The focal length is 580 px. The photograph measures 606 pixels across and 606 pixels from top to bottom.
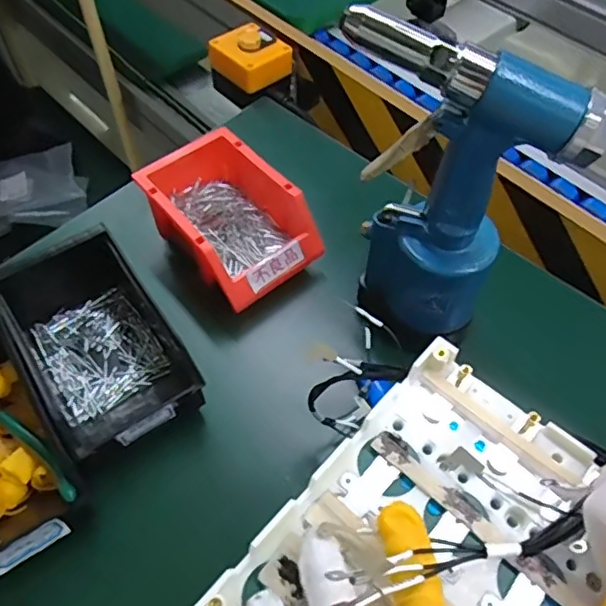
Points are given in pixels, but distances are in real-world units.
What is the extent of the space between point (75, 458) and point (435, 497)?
0.249m

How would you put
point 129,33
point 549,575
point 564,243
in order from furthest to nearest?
point 129,33 > point 564,243 > point 549,575

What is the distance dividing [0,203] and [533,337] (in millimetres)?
1289

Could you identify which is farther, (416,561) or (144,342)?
(144,342)

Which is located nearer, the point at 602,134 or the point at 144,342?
the point at 602,134

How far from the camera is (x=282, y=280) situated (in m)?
0.535

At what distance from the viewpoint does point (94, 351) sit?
1.675 ft

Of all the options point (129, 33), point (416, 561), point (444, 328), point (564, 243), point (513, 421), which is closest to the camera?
point (416, 561)

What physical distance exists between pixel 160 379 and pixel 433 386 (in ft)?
0.853

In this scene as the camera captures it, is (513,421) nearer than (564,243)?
Yes

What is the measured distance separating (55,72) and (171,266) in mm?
1652

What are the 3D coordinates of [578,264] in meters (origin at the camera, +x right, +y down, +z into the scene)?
(0.285, -0.040, 0.601)

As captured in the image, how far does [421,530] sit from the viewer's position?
257mm

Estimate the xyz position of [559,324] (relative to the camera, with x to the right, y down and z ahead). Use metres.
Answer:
(0.258, 0.022, 0.582)

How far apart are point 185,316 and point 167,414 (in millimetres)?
114

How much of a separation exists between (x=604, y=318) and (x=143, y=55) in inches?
48.02

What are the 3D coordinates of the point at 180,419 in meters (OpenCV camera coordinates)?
(-0.099, 0.095, 0.471)

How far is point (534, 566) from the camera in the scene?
0.276 metres

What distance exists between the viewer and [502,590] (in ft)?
0.894

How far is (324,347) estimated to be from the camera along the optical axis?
54.7 cm

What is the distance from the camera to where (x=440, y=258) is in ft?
1.425

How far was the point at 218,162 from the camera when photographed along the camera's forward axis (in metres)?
0.601

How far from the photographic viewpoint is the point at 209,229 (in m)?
0.543
